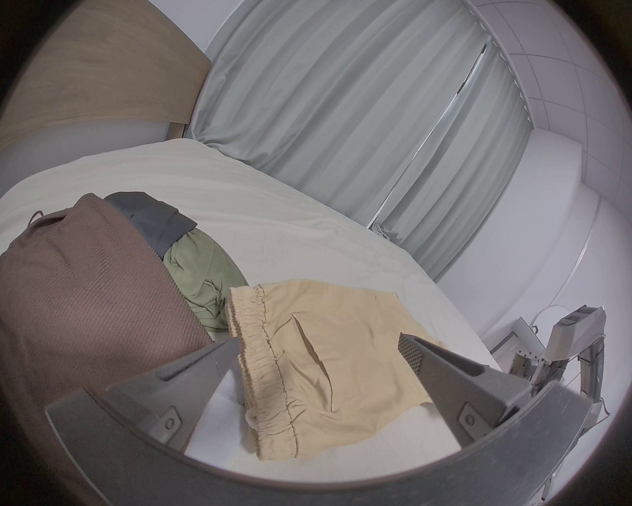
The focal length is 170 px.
The z-distance from the camera to the spot at pixel <181, 158> is 460mm.
distance from the spot at pixel <283, 173> to the spot at pixel <360, 207> is roughly 616mm
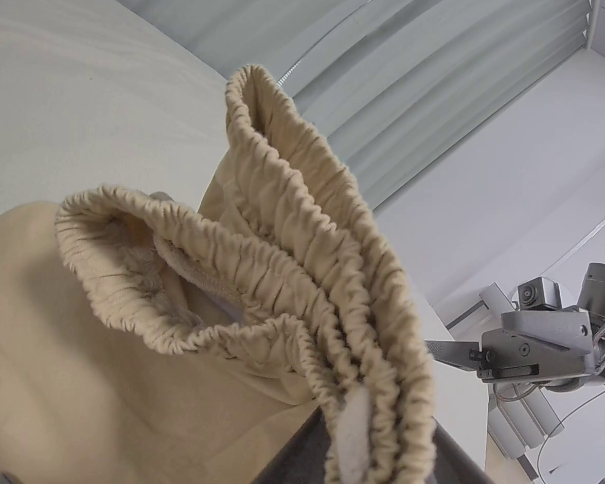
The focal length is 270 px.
The z-distance from the camera to the spot at pixel <420, 102> is 1427mm.
distance from the spot at pixel <396, 214> to the spot at pixel <481, 312> is roughly 1138mm
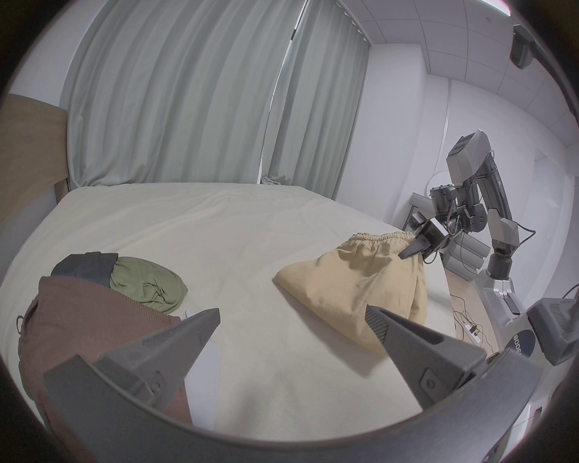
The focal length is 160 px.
The z-distance from the camera to the spot at pixel <191, 152> is 894mm.
distance from the spot at pixel <249, 208> to the spot at pixel <404, 130> is roughly 2254mm
